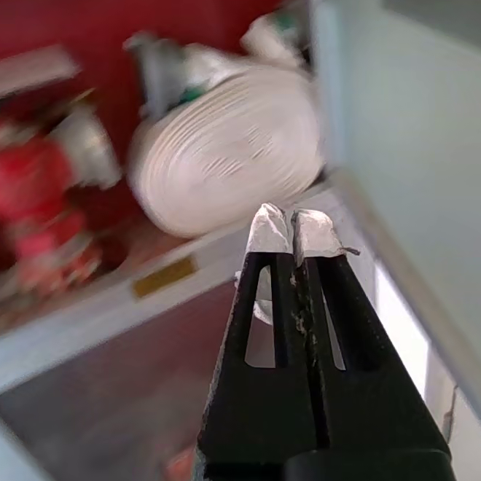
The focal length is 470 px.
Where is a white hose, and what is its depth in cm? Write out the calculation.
Pixel: (227, 154)
Endpoints: (142, 205), (315, 106)
Size in pixels = sqrt((315 - 142)**2 + (205 - 106)**2) = 199 px
True size ~ 26.0 cm
Depth = focal length * true size / size in pixels = 470 * 26.0 / 199 = 61.4 cm
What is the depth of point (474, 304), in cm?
39.8
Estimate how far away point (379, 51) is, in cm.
44.9
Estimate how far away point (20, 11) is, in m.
0.54
